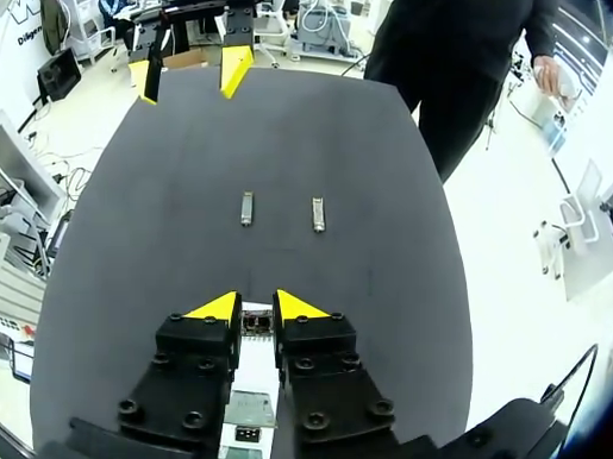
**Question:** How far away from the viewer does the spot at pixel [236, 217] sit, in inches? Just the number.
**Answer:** 13.7

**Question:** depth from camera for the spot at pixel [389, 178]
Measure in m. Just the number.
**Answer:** 0.417

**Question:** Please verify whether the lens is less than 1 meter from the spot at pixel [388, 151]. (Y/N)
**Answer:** Y

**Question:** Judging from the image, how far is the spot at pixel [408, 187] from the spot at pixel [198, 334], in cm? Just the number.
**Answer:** 41.3

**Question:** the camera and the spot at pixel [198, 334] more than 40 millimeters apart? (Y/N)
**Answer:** Y

